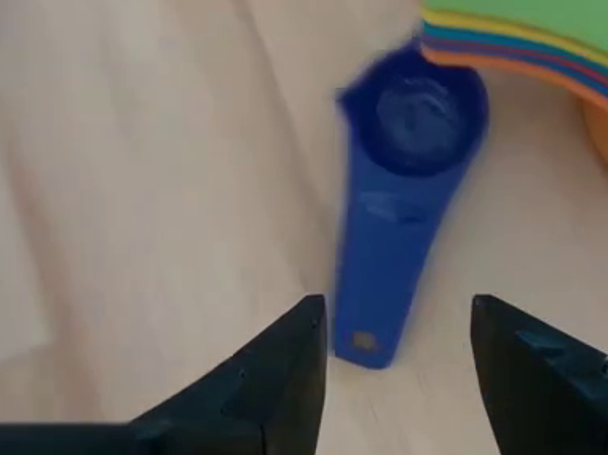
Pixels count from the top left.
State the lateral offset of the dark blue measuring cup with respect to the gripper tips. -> 1.2 cm to the right.
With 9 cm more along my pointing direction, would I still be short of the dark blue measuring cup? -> Yes.
